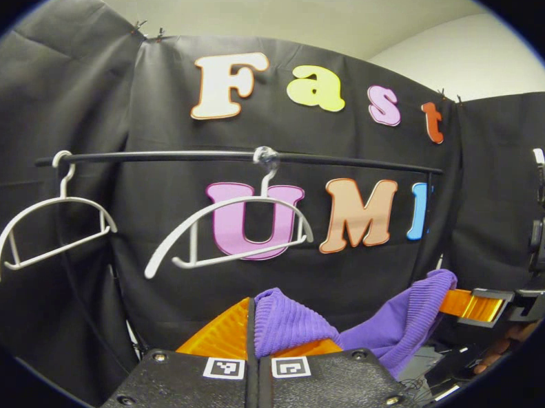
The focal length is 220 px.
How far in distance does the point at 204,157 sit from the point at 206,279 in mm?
532

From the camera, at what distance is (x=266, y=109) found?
680 mm

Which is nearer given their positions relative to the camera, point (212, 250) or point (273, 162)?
point (273, 162)

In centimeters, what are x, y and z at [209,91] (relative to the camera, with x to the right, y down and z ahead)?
(-21.2, -44.3, 65.0)

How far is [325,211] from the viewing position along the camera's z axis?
722 mm

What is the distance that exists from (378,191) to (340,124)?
0.308 meters

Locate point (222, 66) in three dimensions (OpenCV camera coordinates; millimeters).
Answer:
(-175, -572, 643)

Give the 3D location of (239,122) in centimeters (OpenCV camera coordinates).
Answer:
(-10.6, -30.4, 67.4)

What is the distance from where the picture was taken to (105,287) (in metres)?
0.516

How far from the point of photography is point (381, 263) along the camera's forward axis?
0.767 m

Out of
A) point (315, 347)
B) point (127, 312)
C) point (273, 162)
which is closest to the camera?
point (315, 347)

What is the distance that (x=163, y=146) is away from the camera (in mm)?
636

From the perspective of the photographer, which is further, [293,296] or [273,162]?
[293,296]

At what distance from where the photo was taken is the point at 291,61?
2.270 ft

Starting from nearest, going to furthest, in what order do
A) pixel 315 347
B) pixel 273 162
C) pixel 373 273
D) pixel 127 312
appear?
pixel 315 347 → pixel 273 162 → pixel 127 312 → pixel 373 273

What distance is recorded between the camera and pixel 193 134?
26.08 inches

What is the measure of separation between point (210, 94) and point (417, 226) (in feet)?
3.250

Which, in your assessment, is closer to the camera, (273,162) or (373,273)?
(273,162)

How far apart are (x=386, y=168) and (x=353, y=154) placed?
1.128 feet

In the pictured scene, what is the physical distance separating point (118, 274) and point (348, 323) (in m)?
0.915

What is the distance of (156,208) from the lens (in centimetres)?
63.2

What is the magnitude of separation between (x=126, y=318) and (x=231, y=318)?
80.2 cm

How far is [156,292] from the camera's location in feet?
2.061
